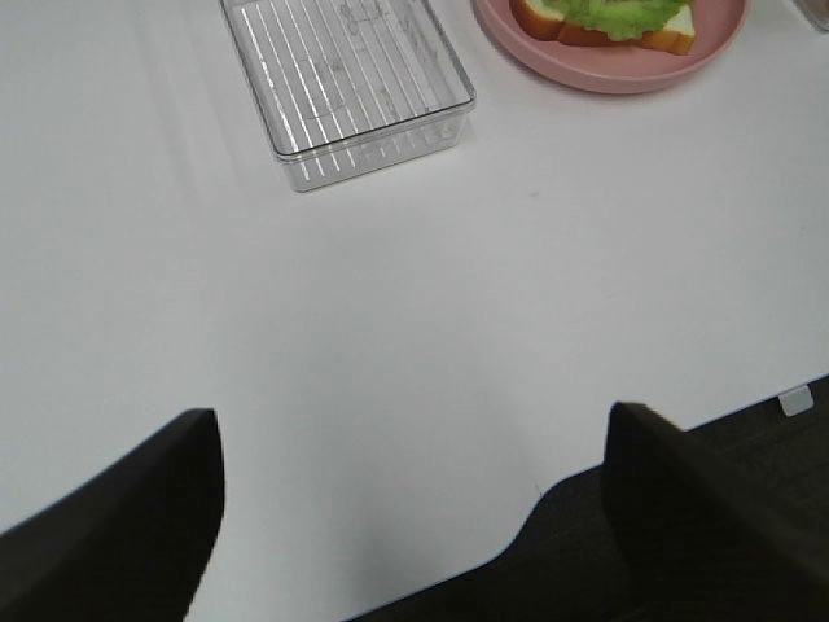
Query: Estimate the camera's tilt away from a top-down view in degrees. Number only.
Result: 21
